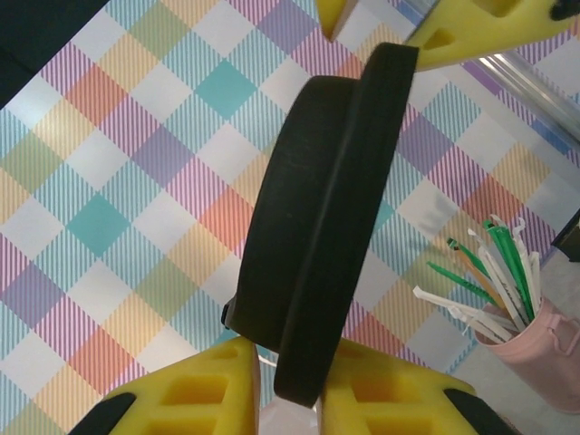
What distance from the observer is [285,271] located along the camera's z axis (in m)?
0.08

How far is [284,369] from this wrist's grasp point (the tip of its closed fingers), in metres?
0.02

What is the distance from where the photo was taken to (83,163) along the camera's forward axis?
0.68 meters

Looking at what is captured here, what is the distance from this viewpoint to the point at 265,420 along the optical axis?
1.291 feet

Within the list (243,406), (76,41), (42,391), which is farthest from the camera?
(76,41)

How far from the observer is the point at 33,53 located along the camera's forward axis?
2353mm

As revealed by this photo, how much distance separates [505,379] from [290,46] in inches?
26.53

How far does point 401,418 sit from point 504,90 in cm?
81.2

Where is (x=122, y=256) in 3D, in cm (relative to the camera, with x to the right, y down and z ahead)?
(-30.4, 7.0, 66.4)

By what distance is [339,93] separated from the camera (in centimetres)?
8.0

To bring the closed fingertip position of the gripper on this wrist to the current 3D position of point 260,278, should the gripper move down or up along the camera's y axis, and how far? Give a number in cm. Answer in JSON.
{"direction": "up", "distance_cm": 2.2}

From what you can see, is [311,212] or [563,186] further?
[563,186]

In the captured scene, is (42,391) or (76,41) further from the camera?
(76,41)

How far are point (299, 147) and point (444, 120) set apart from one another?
70.9 centimetres

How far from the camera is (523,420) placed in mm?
441

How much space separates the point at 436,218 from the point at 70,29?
107.49 inches

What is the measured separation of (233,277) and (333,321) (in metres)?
0.61

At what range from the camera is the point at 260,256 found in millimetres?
78

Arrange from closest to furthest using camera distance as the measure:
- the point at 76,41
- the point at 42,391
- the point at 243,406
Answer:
the point at 243,406 → the point at 42,391 → the point at 76,41

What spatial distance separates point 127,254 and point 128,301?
3.44 inches

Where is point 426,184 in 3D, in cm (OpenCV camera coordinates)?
(27.1, -6.6, 67.9)

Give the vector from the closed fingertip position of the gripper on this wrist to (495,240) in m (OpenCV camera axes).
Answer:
(0.262, -0.008, 0.349)

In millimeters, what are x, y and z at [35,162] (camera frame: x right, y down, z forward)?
(-475, -107, 672)

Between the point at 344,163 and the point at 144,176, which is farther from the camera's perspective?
the point at 144,176

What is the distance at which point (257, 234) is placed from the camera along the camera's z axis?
0.257 feet

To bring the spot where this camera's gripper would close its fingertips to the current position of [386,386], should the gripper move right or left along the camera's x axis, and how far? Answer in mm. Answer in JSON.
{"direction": "right", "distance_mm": 20}

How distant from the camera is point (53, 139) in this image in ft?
2.22
